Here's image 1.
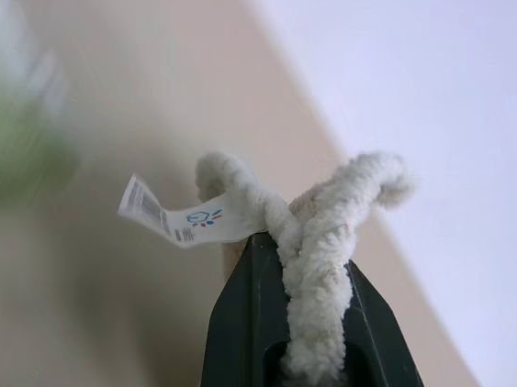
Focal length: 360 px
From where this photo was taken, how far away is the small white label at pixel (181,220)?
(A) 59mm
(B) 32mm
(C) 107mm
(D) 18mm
C
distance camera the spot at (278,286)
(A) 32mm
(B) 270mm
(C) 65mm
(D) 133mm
C
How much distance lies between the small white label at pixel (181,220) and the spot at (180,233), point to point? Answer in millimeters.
5mm
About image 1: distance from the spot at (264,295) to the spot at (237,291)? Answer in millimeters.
5mm
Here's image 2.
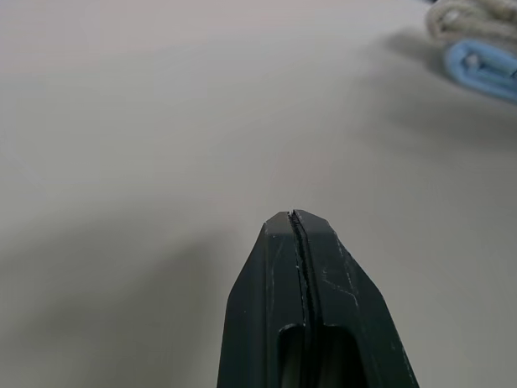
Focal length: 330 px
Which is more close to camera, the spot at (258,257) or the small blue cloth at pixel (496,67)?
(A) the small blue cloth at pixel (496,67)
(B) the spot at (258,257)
B
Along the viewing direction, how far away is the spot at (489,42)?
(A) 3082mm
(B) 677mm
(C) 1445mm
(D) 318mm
D
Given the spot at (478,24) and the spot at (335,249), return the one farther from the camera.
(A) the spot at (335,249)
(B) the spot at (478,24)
B
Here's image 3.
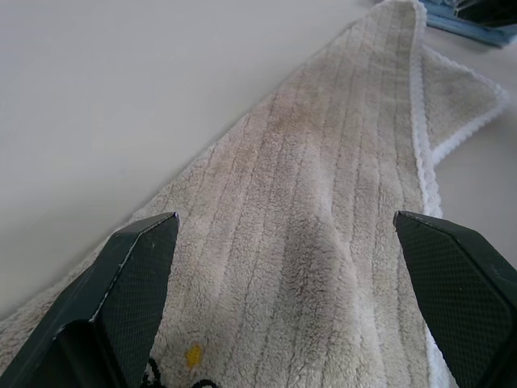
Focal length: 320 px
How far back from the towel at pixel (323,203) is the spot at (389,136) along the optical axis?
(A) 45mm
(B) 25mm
A
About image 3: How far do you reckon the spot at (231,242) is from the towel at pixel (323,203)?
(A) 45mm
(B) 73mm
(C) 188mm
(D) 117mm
A
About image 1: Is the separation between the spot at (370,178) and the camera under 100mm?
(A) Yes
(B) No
A
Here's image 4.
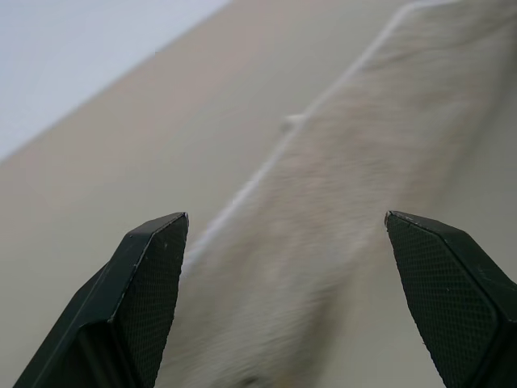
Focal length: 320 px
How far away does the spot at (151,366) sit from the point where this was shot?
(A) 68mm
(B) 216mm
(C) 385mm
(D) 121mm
A
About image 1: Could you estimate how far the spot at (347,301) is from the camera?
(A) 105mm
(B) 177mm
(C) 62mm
C
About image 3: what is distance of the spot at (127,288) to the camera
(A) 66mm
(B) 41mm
A
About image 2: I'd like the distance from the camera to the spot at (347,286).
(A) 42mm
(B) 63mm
B
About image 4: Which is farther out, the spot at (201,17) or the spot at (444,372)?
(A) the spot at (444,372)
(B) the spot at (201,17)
B
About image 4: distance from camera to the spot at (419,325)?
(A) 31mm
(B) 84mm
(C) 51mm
B
